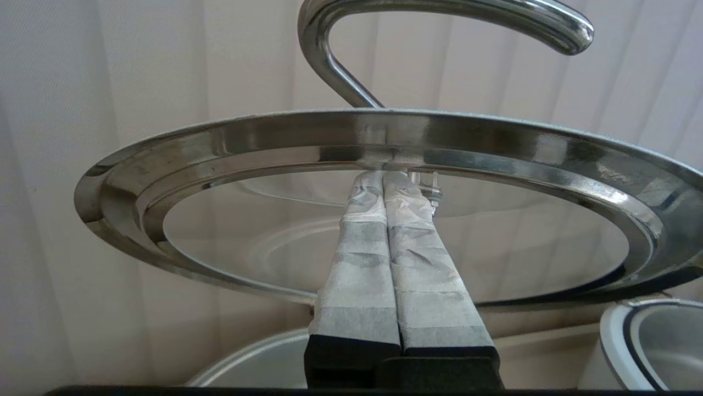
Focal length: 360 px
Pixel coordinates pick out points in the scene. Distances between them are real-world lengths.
From point column 72, row 221 to point column 18, row 208 it is 1.6 inches.
The estimated distance from point column 212, row 372 to point column 196, row 322 is 4.1 inches.
Relative to point column 72, row 221, point column 196, row 322 is further back by 2.8 inches.
Point column 222, row 370 is at a depth of 12.5 inches.
The z-distance from the camera to point column 346, row 284 is 3.3 inches.
The distance between the lens and point column 18, row 208 is 12.4 inches.
The camera is separated from point column 643, row 39 by 15.3 inches.
